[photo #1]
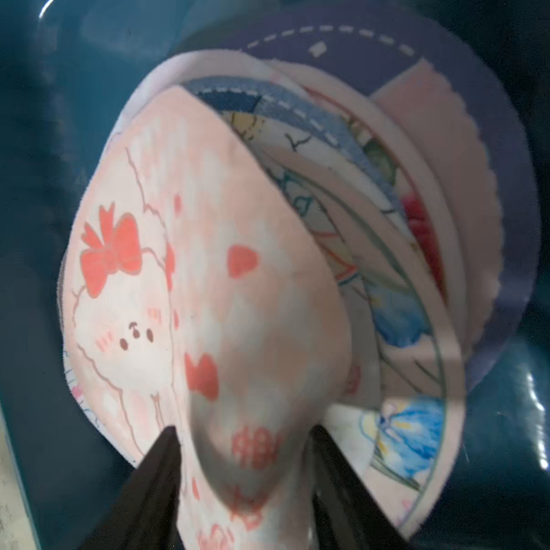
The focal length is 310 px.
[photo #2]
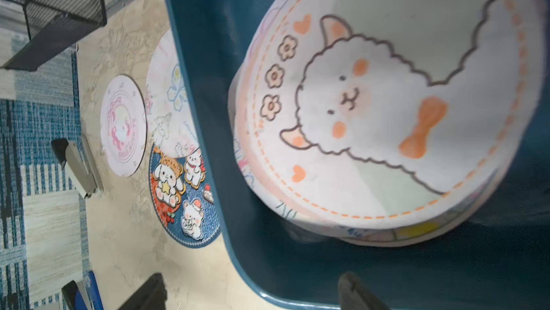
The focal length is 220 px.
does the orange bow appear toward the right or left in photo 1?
left
